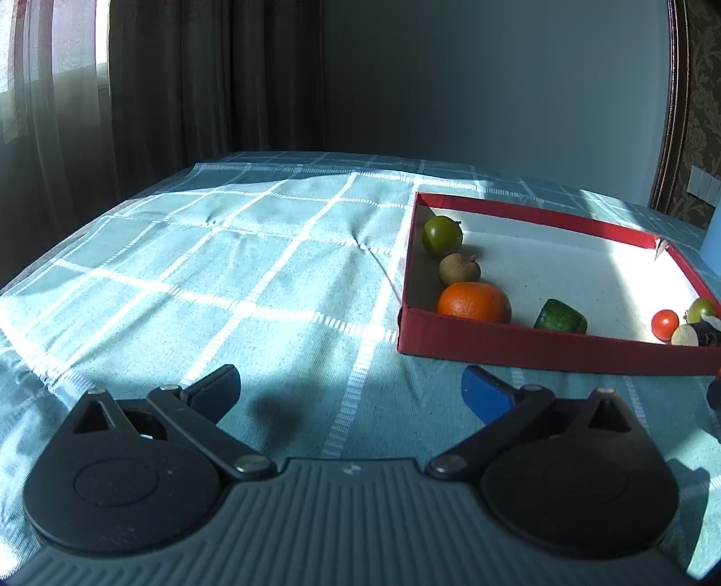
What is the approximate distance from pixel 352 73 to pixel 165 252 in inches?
43.80

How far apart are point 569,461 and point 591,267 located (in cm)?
29.2

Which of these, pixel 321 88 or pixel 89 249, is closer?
pixel 89 249

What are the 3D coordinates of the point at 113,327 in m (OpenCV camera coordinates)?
(-0.170, 0.029, 0.195)

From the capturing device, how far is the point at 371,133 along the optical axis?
1.171 m

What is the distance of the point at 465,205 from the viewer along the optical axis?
0.314 meters

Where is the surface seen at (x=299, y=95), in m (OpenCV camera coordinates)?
(-0.194, -0.698, 1.078)

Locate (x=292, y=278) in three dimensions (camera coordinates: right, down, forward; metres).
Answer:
(-0.045, -0.006, 0.249)

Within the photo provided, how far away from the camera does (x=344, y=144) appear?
4.065ft

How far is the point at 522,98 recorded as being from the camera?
866 mm

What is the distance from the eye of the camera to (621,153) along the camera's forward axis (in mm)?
766

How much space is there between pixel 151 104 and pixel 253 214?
648 millimetres

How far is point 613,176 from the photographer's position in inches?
32.20

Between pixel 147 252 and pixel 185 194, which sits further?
pixel 185 194

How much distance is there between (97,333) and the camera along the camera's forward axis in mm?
188

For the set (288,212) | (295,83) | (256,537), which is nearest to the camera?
(256,537)

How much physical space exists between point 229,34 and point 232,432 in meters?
1.021

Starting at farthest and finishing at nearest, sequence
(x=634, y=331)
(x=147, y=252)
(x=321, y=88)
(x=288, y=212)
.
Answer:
(x=321, y=88) > (x=288, y=212) > (x=147, y=252) > (x=634, y=331)

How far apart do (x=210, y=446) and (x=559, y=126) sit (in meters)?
1.190

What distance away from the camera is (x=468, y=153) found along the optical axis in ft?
3.463

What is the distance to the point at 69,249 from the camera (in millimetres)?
296

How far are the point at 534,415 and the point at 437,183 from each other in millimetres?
422

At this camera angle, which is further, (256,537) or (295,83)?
(295,83)
